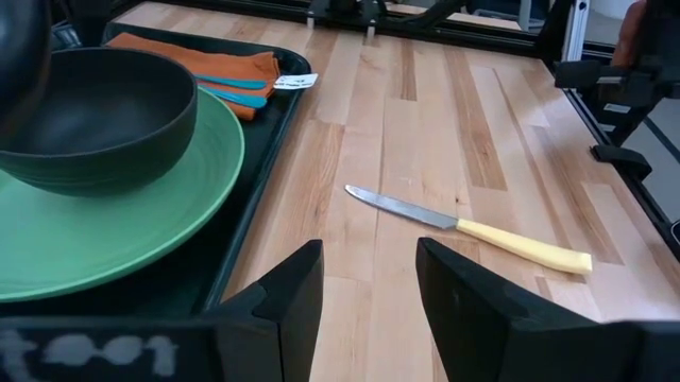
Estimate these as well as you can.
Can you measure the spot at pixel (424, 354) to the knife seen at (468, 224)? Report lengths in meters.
0.125 meters.

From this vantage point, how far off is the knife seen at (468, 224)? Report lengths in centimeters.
30.6 centimeters.

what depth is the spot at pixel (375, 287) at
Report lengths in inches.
10.3 inches.

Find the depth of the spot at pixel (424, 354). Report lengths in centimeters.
22.9 centimeters.

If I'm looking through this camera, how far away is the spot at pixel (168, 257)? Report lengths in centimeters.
25.7 centimeters.

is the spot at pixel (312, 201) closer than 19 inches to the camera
Yes.

